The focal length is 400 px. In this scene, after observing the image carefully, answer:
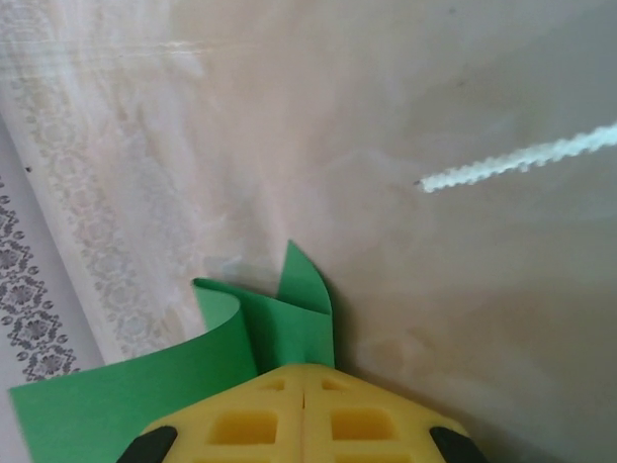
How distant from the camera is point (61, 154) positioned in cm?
29.2

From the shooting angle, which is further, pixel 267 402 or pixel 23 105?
pixel 23 105

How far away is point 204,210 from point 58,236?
506 millimetres

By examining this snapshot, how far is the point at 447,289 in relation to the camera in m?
0.062

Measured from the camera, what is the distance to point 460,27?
0.048 metres

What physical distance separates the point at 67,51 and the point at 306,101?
6.75 inches

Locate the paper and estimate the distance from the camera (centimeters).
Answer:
(283,315), 9.3 centimeters

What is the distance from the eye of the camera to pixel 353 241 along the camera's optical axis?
7.5cm

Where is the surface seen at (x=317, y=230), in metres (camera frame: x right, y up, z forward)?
(0.002, 0.000, 0.083)

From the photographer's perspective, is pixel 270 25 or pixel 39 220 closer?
pixel 270 25

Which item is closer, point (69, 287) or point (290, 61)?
point (290, 61)

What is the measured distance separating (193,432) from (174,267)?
11.2 cm

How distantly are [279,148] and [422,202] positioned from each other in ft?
0.116

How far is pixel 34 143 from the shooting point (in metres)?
0.389

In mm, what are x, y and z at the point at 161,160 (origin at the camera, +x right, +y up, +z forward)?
(-51, 25, 138)

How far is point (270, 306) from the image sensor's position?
0.096m

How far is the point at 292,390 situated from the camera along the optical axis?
7.6 centimetres

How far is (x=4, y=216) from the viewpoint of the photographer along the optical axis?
0.591 metres
